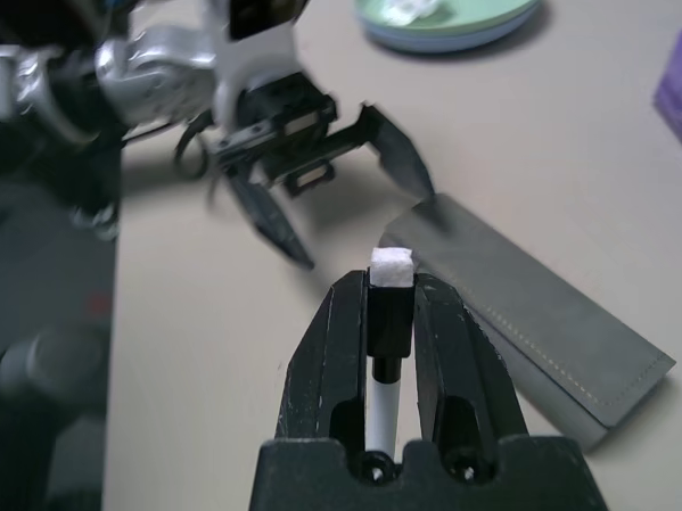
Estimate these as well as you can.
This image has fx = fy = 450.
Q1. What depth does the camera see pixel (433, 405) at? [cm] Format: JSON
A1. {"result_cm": 8.4}

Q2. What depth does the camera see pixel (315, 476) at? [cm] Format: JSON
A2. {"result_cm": 6.1}

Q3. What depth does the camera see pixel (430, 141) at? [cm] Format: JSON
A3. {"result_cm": 35.2}

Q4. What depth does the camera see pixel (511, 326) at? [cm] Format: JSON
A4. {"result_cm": 21.8}

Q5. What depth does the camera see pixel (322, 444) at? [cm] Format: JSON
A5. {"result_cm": 6.5}

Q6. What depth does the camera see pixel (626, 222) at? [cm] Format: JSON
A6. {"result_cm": 28.0}

